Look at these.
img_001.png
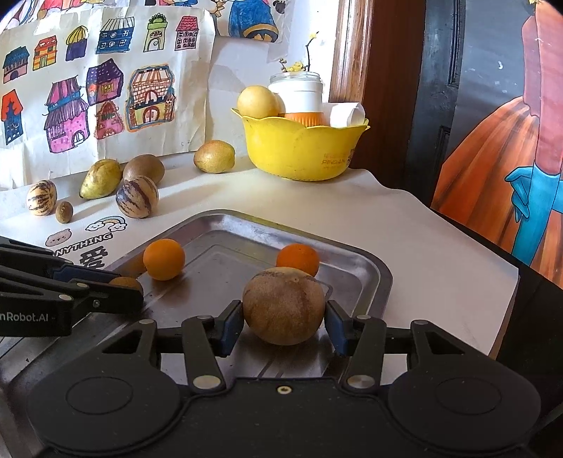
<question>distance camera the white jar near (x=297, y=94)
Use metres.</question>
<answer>0.336m</answer>
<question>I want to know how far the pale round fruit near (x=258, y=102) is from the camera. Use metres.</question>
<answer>0.318m</answer>
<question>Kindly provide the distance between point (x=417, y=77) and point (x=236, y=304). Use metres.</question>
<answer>0.644m</answer>
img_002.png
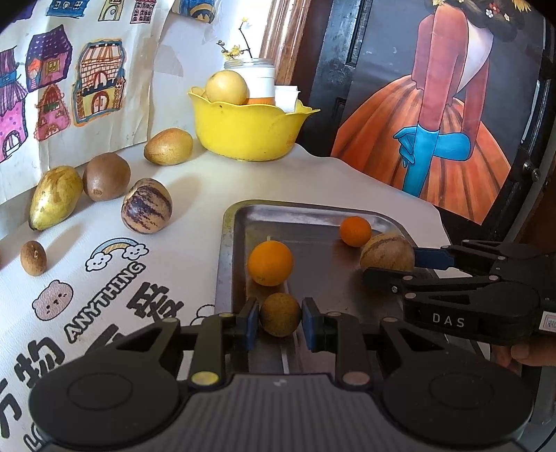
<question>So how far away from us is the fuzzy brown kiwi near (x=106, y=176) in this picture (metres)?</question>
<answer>0.222m</answer>
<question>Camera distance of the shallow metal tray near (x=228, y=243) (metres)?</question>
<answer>0.210m</answer>
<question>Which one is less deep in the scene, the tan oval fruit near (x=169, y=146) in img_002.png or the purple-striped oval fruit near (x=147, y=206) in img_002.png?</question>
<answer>the purple-striped oval fruit</answer>
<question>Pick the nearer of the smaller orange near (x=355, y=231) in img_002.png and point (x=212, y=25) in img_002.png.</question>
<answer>the smaller orange near (x=355, y=231) in img_002.png</answer>
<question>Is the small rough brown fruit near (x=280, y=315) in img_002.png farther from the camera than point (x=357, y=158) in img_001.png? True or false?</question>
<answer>false</answer>
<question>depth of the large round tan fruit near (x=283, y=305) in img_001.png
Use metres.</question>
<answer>0.125m</answer>
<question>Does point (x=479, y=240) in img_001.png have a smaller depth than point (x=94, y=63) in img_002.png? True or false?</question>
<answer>false</answer>
